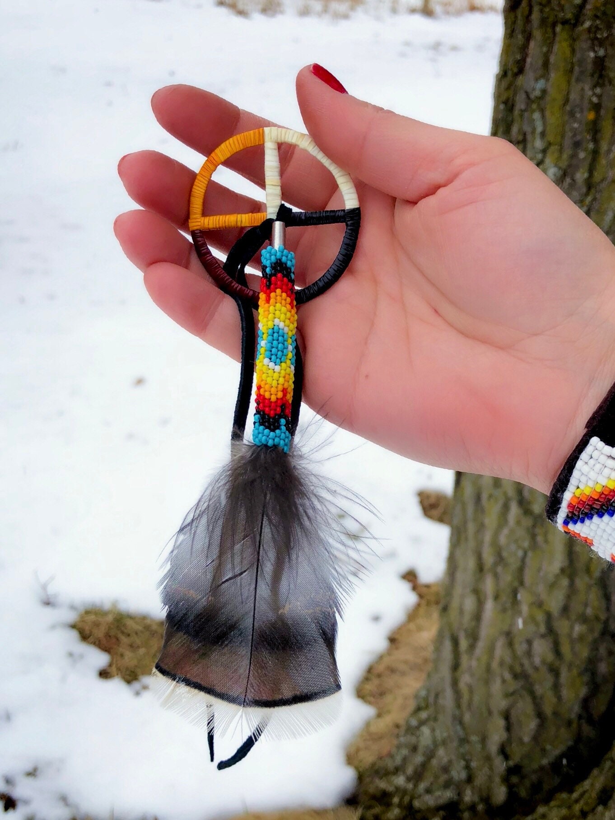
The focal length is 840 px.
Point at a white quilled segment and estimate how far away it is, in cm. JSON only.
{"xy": [318, 155], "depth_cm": 26.7}
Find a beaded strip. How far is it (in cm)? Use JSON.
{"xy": [275, 348], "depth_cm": 25.3}
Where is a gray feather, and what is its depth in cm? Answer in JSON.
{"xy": [260, 583], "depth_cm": 23.5}
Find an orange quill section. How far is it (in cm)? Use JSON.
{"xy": [207, 176], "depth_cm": 27.3}
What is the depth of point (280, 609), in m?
0.235
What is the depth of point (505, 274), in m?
0.250
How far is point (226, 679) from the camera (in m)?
0.235
